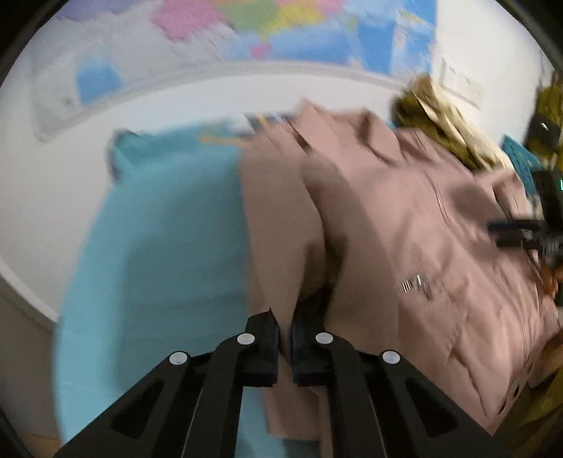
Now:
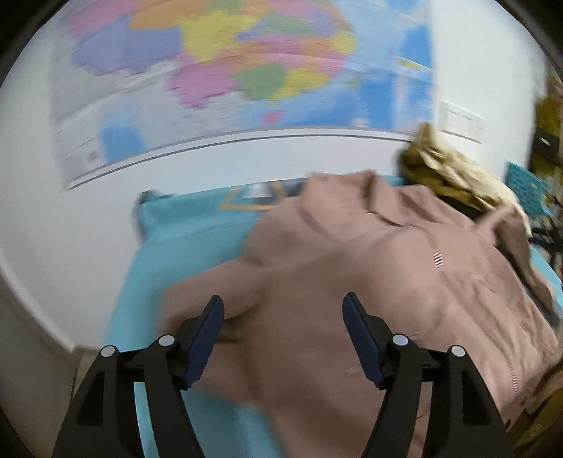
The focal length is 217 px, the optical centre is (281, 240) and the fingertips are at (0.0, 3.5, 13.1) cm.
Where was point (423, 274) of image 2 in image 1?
[426, 212]
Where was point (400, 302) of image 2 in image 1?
[404, 236]
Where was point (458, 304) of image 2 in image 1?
[465, 249]
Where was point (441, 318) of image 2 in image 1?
[450, 261]
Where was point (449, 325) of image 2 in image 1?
[459, 269]
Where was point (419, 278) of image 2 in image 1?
[423, 215]
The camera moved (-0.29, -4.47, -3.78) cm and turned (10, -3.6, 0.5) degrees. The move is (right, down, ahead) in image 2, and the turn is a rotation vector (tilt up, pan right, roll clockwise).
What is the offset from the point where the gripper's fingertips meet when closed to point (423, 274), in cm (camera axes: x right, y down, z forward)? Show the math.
Same point in image 1: (426, 212)
Lens distortion: too large to triangulate
Estimated depth: about 25.4 cm
Right of the camera: about 19.8 cm
Down from the camera: about 4.9 cm
Offset = (right, down, depth) - fingertips = (19.8, 4.9, 25.4) - (0.0, 3.5, 13.1) = (19.8, 1.4, 12.3) cm
If I closed now, would that point be between the fingertips? no
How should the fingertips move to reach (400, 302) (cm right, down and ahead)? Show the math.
Same point in image 1: (404, 236)
Lens distortion: too large to triangulate
Estimated depth: about 22.7 cm
Right of the camera: about 14.4 cm
Down from the camera: about 7.5 cm
Offset = (right, down, depth) - fingertips = (14.4, 7.5, 22.7) - (0.0, 3.5, 13.1) = (14.4, 4.0, 9.6) cm
If I closed now, would that point be between the fingertips? no
